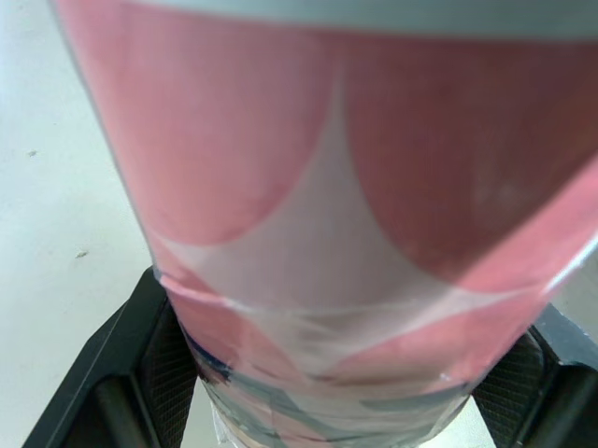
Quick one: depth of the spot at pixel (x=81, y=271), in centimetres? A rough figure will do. 13
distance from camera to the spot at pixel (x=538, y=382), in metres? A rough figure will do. 0.06
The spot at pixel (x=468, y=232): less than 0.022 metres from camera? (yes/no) No.
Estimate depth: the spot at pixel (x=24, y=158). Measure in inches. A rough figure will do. 6
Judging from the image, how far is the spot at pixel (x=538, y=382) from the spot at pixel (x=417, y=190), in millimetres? 45
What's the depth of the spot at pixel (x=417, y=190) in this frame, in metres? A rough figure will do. 0.04
